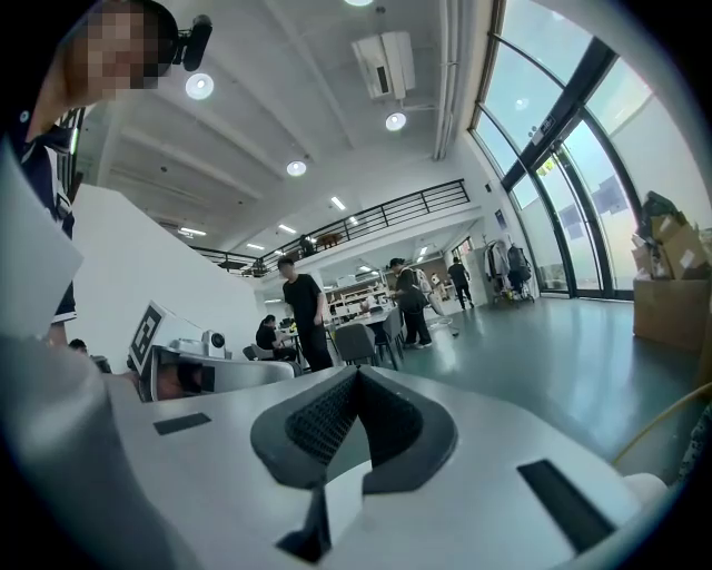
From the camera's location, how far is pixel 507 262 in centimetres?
283.2

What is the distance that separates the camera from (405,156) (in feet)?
14.769

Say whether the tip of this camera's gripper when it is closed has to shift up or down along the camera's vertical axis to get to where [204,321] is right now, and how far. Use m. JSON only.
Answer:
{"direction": "down", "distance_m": 0.620}

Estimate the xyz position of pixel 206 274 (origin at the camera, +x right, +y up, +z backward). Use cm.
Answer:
(-290.2, 15.4, -256.5)

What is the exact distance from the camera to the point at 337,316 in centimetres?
498.8

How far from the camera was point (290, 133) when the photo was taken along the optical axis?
140.45 inches

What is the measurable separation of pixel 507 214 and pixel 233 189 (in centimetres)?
822.9

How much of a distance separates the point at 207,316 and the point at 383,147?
21.388ft

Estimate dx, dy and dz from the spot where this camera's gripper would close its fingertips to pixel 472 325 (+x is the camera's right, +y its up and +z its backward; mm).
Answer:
(2226, -785, -2727)

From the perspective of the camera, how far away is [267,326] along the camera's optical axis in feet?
7.663

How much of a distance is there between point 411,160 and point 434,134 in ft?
4.579

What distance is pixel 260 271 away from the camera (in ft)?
19.224

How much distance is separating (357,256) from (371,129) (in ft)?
13.076

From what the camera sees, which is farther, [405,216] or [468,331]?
[405,216]

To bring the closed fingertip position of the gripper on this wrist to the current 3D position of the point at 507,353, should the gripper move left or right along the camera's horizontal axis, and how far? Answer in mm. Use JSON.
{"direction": "right", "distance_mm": 1793}

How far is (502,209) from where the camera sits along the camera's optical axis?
9.456 ft

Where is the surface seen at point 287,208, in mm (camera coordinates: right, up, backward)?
(-2570, 2699, -5582)

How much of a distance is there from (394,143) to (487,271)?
4.809 m

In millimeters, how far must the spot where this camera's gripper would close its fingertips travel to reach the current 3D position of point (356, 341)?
1733

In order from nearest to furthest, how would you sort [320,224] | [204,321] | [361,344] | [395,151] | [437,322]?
[361,344] → [204,321] → [437,322] → [395,151] → [320,224]

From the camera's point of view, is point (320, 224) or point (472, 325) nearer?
point (472, 325)

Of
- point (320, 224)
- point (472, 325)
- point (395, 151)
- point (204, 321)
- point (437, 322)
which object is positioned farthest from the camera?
point (320, 224)

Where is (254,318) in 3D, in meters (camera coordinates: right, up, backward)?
(-2.397, -0.845, -3.473)

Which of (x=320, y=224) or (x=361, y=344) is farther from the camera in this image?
(x=320, y=224)

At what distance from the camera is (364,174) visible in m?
4.867

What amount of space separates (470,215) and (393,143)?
11.084ft

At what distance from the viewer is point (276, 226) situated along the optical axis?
6879 millimetres
